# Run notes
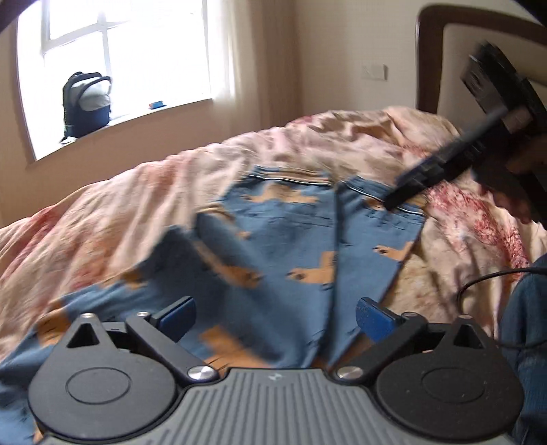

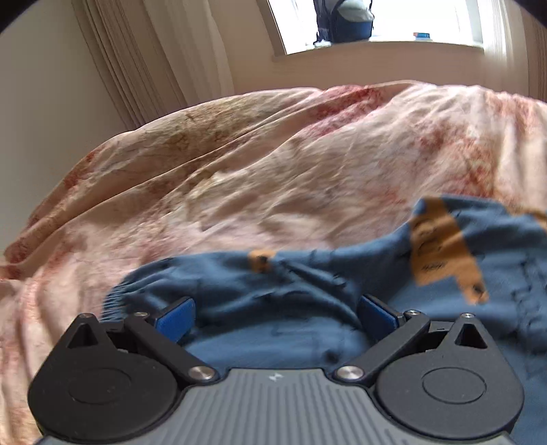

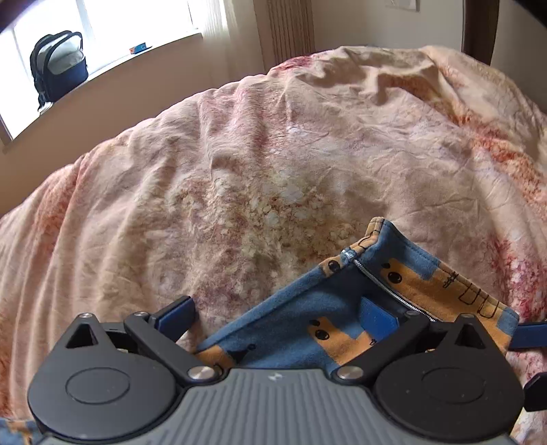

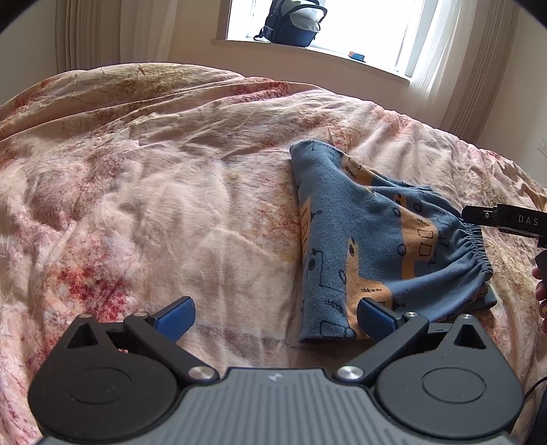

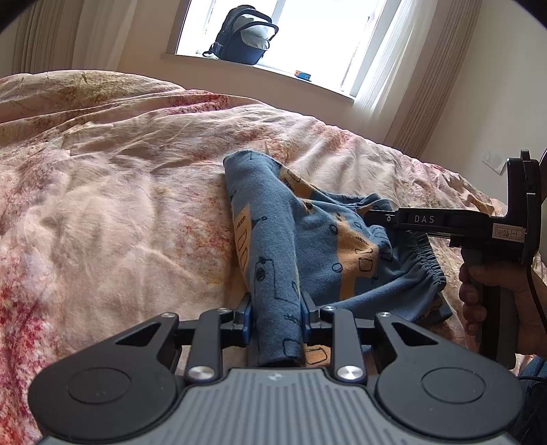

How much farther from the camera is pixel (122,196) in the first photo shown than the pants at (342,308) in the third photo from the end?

218 millimetres

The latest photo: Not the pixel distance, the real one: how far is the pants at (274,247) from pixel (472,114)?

1793 millimetres

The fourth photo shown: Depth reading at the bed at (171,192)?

230 millimetres

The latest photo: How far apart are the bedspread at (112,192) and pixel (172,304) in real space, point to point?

136 millimetres

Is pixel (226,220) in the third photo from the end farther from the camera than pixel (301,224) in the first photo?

nope

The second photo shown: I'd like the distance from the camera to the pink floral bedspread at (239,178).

259 millimetres

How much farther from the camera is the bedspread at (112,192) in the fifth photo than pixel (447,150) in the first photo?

30 millimetres

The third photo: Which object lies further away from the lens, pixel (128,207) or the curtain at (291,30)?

the curtain at (291,30)

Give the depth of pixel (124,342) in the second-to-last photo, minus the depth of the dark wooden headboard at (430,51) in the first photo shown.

-615 millimetres

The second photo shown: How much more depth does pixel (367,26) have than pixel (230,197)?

845 millimetres

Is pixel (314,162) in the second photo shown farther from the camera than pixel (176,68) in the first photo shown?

nope

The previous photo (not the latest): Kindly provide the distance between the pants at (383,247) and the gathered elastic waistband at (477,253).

118 millimetres

